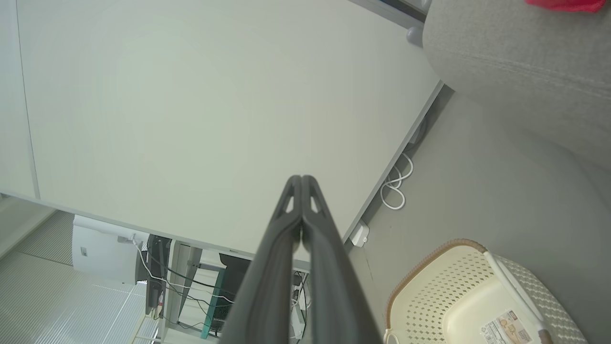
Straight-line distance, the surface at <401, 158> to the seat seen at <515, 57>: 71.2 cm.
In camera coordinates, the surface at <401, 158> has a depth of 88.8 cm.
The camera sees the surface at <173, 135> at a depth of 72.9 cm.
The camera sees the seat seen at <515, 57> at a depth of 20.2 cm.
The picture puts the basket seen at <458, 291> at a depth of 49.0 cm.
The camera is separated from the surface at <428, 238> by 66.0 cm.
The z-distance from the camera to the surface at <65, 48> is 59.1 cm.
